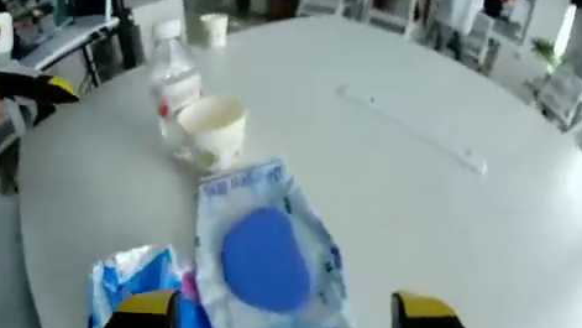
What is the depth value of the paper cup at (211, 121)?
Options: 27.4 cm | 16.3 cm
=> 27.4 cm
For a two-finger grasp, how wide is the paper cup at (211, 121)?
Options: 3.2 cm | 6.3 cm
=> 6.3 cm
